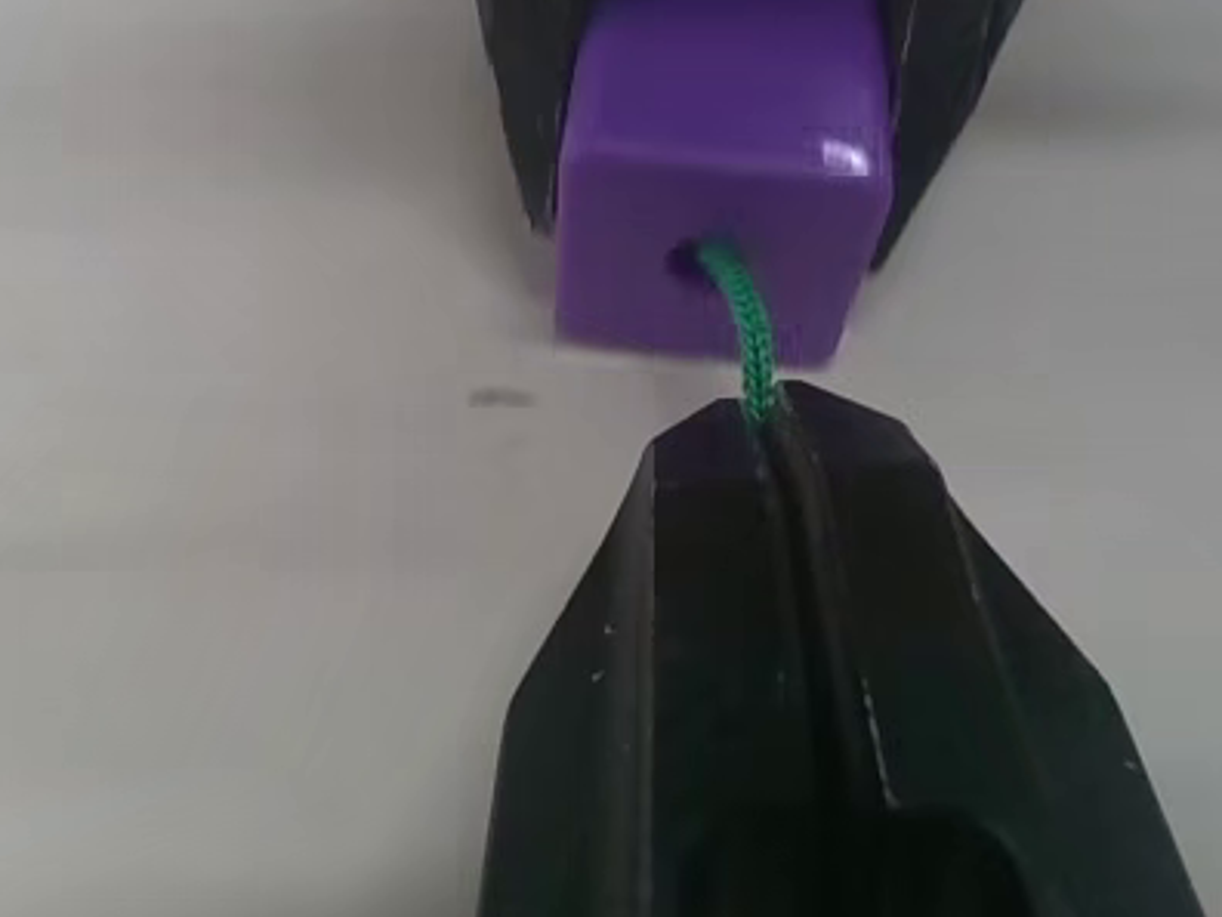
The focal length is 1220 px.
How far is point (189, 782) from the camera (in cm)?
9.7
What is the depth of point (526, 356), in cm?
12.3
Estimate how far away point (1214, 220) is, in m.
0.143
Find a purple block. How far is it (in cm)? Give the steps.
Pixel: (726, 115)
Edge pixels: (566, 137), (888, 173)
Size in pixels = sqrt((888 - 566)^2 + (173 - 137)^2) = 324 px
True size ≈ 2.8 cm
Distance from the camera = focal length * true size / size in pixels = 1220 * 2.8 / 324 = 10.5 cm
